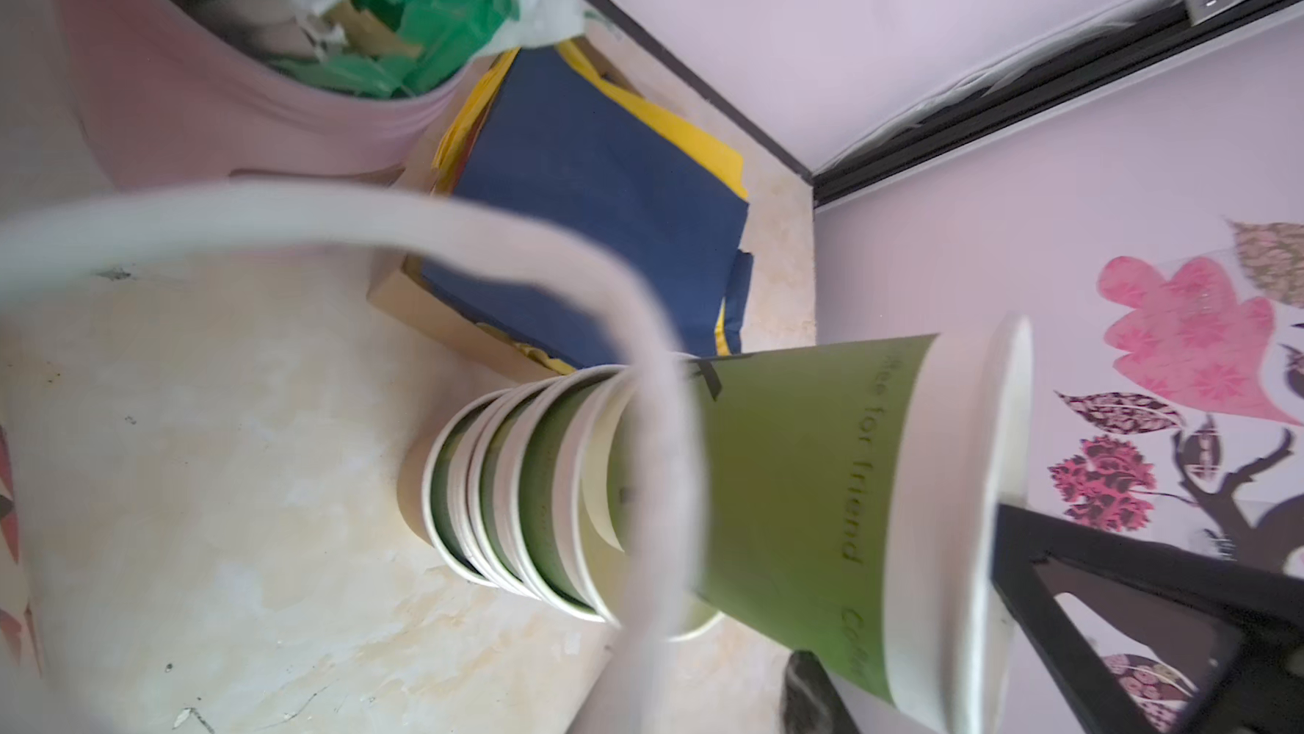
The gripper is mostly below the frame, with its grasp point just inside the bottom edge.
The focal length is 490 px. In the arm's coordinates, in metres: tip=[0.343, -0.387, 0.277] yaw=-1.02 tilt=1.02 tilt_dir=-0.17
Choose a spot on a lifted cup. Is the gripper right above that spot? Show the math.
Lifted cup: at (804, 520)
Going straight down, the gripper lands at: (349, 590)
Gap right in the image ≈ 0.011 m
Gap up in the image ≈ 0.029 m
Image right, in the arm's axes = (cos(yaw), sin(yaw)) = (cos(-1.02), sin(-1.02)) = (0.523, -0.852)
Image up, in the arm's axes = (-sin(yaw), cos(yaw)) = (0.852, 0.523)
Move = gap right × image right + gap up × image up = 0.011 × (0.523, -0.852) + 0.029 × (0.852, 0.523) = (0.030, 0.006) m
Target = tip + move = (0.343, -0.387) + (0.030, 0.006) = (0.373, -0.381) m
Distance to move = √(0.030² + 0.006²) = 0.031 m
Lined up (within 0.02 m)? 0.031 ≥ 0.02, so no
